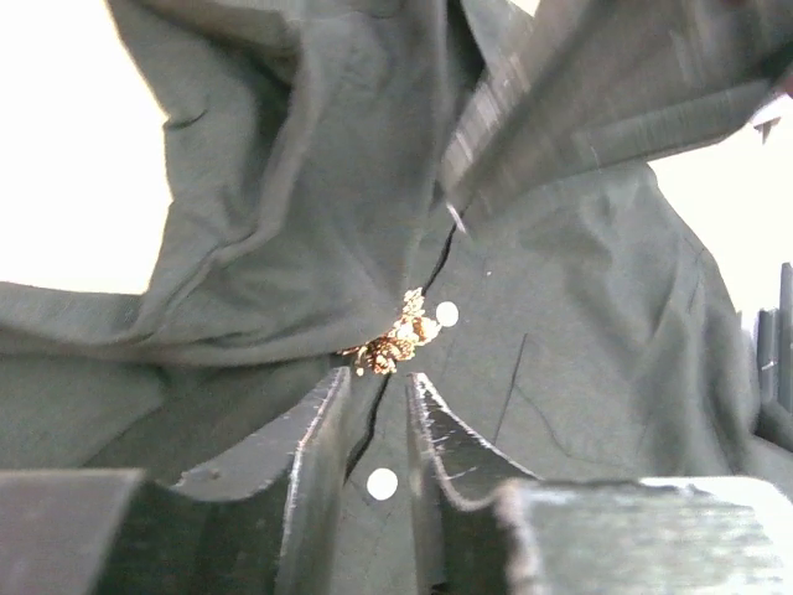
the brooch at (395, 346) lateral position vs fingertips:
0.4 centimeters right
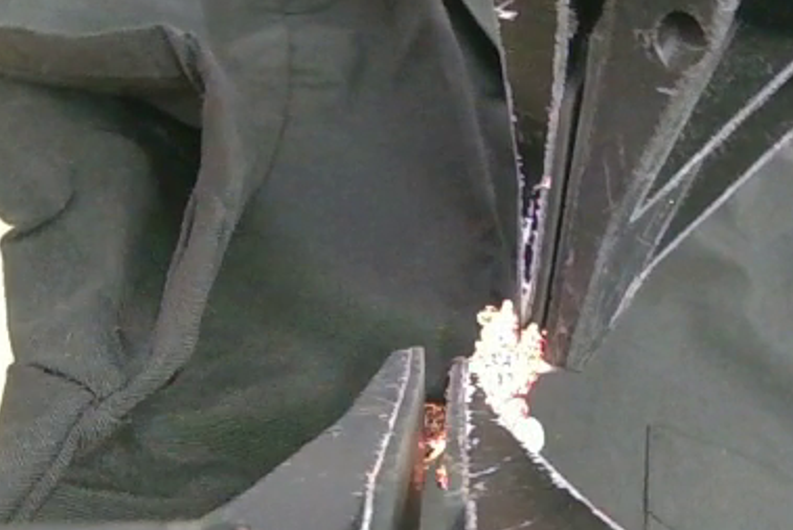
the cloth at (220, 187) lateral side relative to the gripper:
Left
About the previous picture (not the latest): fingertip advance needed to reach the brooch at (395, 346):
3.5 centimeters
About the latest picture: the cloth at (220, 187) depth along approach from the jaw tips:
8.4 centimeters
